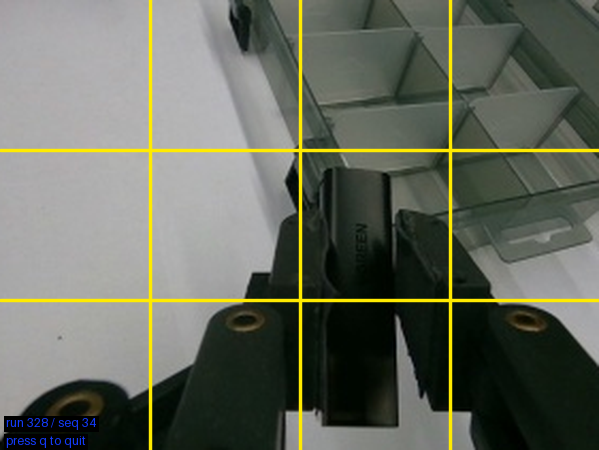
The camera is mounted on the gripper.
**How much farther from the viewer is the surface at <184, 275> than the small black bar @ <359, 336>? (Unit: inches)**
3.7 inches

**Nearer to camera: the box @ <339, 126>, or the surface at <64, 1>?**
the box @ <339, 126>

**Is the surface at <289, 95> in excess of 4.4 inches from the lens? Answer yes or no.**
yes

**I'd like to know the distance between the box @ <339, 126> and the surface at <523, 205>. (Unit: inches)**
2.9 inches

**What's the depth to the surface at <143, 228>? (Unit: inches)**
7.3 inches

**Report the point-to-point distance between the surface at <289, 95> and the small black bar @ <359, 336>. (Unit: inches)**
5.8 inches

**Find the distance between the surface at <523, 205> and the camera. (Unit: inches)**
6.5 inches

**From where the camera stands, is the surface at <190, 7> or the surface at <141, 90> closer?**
the surface at <141, 90>

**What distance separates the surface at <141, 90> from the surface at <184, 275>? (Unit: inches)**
4.1 inches

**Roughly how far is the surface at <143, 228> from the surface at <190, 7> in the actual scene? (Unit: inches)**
6.0 inches

